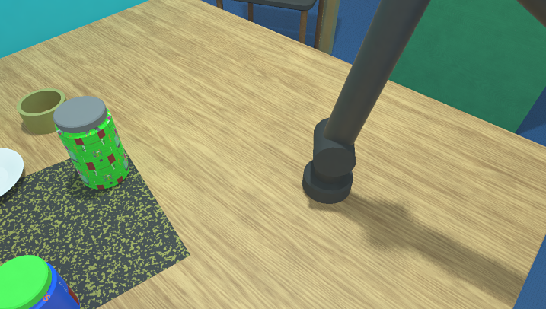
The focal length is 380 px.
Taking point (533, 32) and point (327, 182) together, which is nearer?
point (327, 182)

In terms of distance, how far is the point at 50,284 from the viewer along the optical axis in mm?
432

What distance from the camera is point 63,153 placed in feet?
2.328

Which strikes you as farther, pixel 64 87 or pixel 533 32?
pixel 533 32

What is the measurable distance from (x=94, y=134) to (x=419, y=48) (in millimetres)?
1567

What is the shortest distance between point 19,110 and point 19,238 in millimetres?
281

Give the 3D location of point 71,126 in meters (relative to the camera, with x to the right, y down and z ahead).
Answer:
(-0.298, -0.041, 0.546)

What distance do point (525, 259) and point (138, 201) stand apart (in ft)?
2.027

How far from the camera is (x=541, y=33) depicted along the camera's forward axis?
141.3 cm

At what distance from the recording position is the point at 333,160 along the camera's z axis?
1.878 feet

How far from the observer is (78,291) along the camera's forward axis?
51.9 centimetres

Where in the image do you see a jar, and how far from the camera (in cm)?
(91, 141), 57.0 cm

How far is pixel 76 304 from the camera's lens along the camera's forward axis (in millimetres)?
487

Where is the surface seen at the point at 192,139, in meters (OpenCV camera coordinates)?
(-0.161, -0.030, 0.745)

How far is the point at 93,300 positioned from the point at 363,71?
0.478 meters

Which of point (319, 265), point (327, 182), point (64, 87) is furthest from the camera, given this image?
point (64, 87)

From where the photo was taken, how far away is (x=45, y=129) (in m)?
0.739

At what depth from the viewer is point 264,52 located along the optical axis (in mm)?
983
